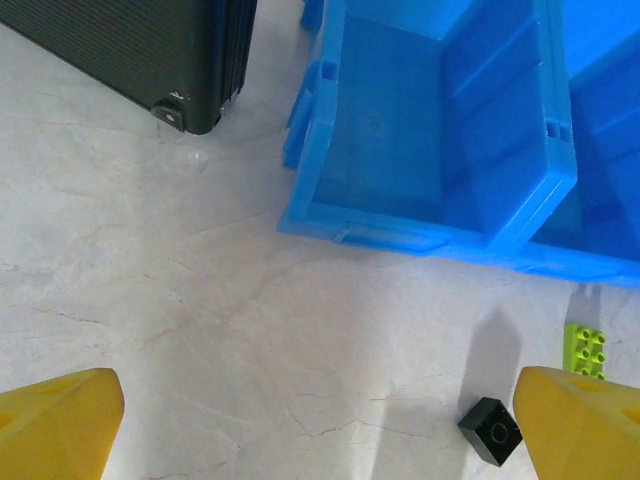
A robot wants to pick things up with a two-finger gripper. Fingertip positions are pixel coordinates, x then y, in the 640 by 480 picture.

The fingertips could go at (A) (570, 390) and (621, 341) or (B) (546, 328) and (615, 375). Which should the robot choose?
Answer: B

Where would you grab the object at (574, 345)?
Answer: [[552, 372], [606, 327]]

